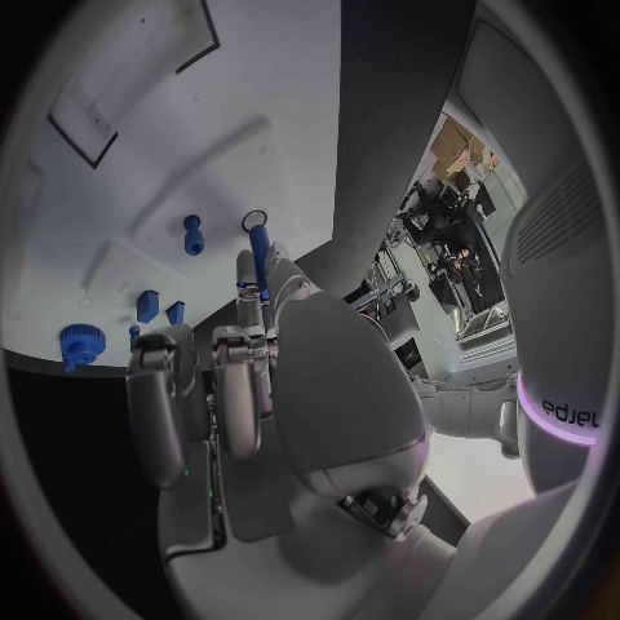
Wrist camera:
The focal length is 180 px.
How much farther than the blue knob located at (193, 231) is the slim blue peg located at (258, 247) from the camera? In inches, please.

About 1.4 in further away.

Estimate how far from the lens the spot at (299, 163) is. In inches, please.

Estimated at 4.6 in.

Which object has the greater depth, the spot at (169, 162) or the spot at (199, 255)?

That would be the spot at (199, 255).

